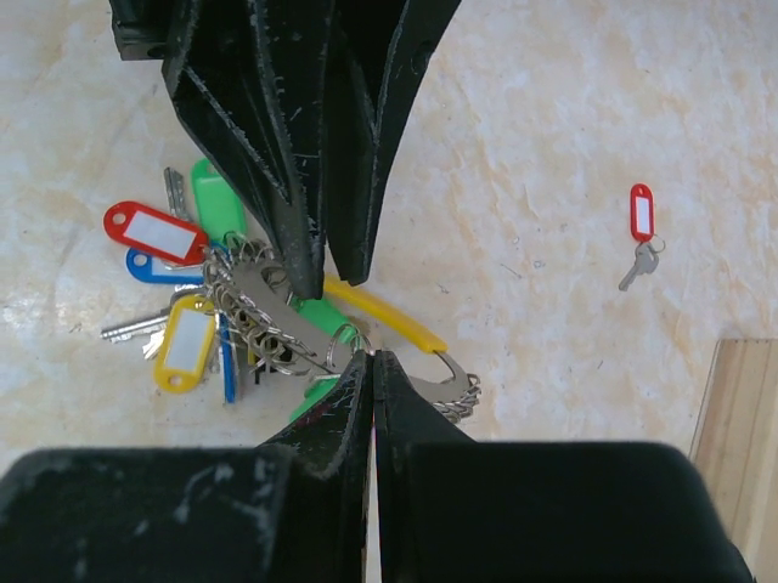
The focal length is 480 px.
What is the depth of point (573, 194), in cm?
35.5
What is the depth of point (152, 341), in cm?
23.1
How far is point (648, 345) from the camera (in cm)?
37.6
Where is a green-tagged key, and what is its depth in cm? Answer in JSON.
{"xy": [220, 207], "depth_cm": 24.4}
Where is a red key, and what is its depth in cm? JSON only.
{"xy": [136, 225], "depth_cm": 23.0}
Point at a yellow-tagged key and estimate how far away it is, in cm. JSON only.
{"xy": [179, 367], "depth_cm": 23.2}
